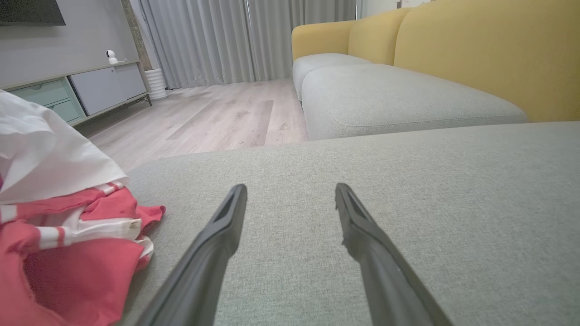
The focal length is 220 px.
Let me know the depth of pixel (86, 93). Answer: 171 cm
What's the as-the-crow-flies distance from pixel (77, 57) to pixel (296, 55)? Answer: 220 cm
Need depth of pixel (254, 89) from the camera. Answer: 286 cm
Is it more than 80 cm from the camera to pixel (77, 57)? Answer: yes
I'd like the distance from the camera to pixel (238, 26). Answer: 314 cm
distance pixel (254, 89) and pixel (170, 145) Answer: 169 cm
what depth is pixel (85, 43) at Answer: 204 cm
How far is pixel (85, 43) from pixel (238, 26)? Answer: 186 cm
